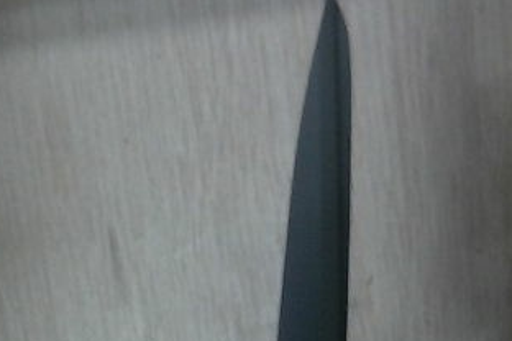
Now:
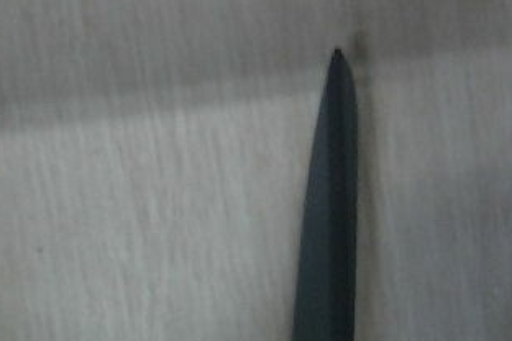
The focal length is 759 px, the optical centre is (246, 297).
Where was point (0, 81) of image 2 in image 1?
out of view
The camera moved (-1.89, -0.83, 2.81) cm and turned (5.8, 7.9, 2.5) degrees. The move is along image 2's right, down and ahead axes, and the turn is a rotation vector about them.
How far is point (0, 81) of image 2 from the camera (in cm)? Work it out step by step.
Match in image 1: out of view, so can't triangulate
Depth ≈ 17.0 cm
